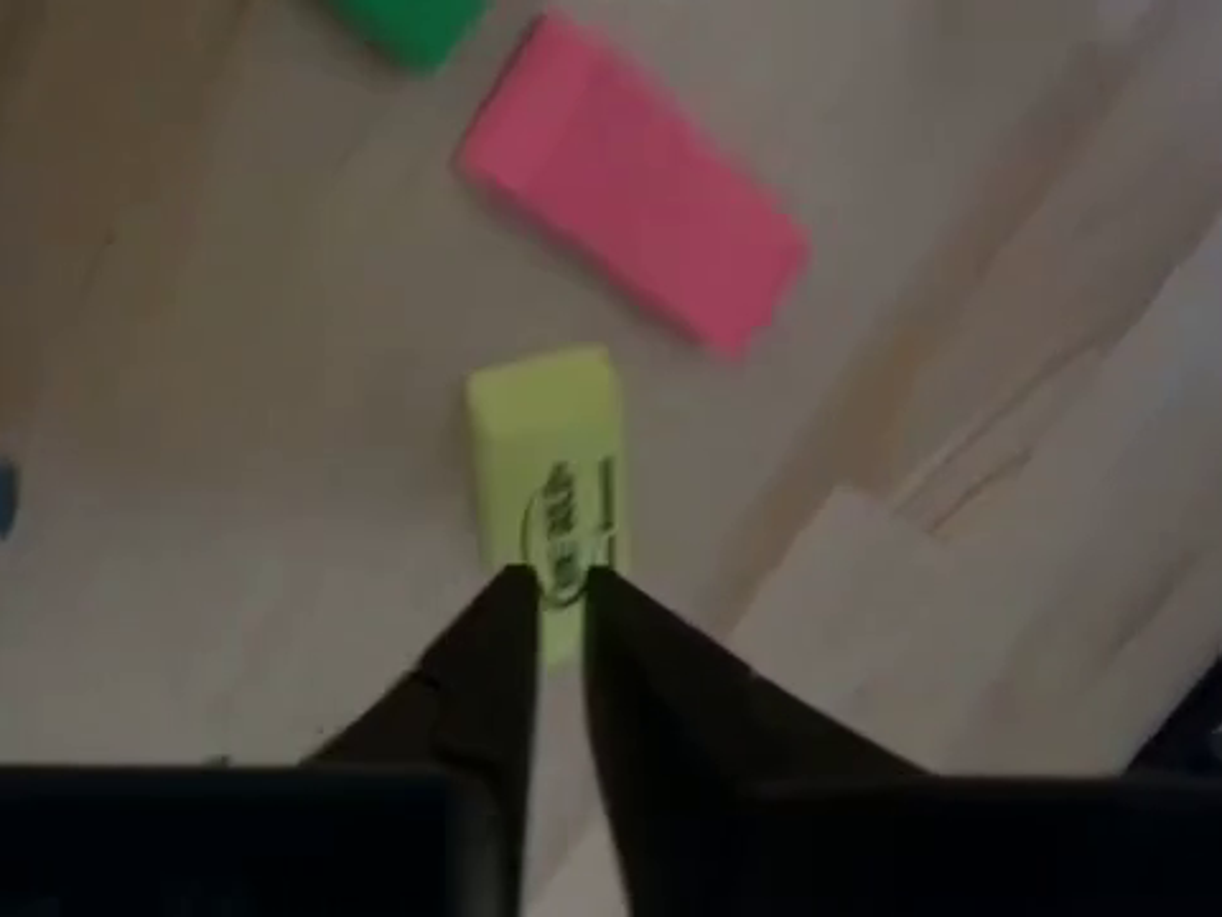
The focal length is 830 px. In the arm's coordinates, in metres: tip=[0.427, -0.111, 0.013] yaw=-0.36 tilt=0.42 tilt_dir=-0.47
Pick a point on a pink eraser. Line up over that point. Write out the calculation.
Pink eraser: at (635, 217)
Where the gripper would land: (513, 553)
Error right in the picture: about 0.015 m
Error up in the picture: about 0.048 m
Picture right, in the arm's axes = (cos(yaw), sin(yaw)) = (cos(-0.36), sin(-0.36)) = (0.936, -0.352)
Picture up, in the arm's axes = (-sin(yaw), cos(yaw)) = (0.352, 0.936)
Move = error right * picture right + error up * picture up = 0.015 * (0.936, -0.352) + 0.048 * (0.352, 0.936) = (0.031, 0.040) m
Target = tip + move = (0.427, -0.111) + (0.031, 0.040) = (0.458, -0.071) m
Length of the move = sqrt(0.031^2 + 0.040^2) = 0.051 m
Lined up to begin with (within 0.02 m)? 0.051 >= 0.02, so no
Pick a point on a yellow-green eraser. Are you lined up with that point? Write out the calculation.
Yellow-green eraser: at (546, 472)
Where the gripper would land: (513, 553)
Error right in the picture: about 0.005 m
Error up in the picture: about 0.013 m
Picture right, in the arm's axes = (cos(yaw), sin(yaw)) = (cos(-0.36), sin(-0.36)) = (0.936, -0.352)
Picture up, in the arm's axes = (-sin(yaw), cos(yaw)) = (0.352, 0.936)
Move = error right * picture right + error up * picture up = 0.005 * (0.936, -0.352) + 0.013 * (0.352, 0.936) = (0.009, 0.010) m
Target = tip + move = (0.427, -0.111) + (0.009, 0.010) = (0.436, -0.101) m
Length of the move = sqrt(0.009^2 + 0.010^2) = 0.013 m
Lined up (within 0.02 m)? 0.013 < 0.02, so yes
